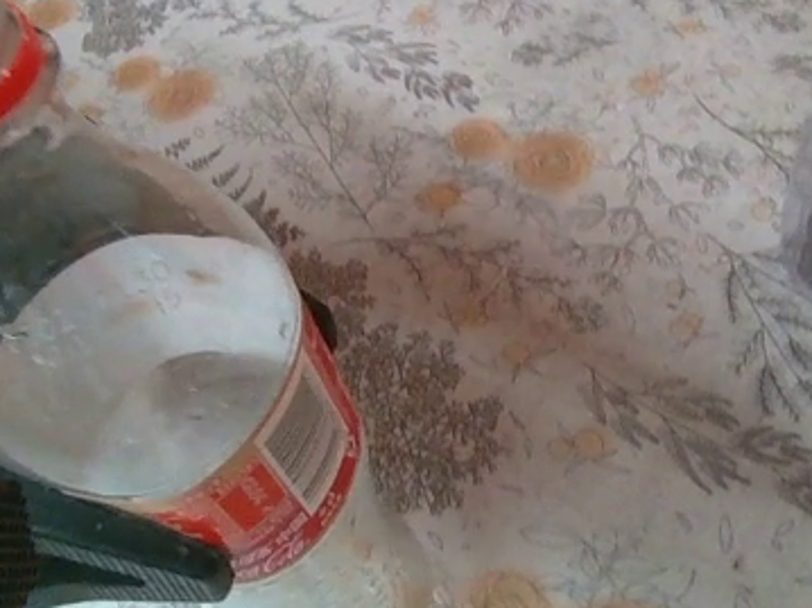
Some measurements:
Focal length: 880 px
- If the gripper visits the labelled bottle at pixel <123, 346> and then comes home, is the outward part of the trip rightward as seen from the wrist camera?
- no
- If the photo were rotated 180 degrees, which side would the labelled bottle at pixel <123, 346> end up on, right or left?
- right
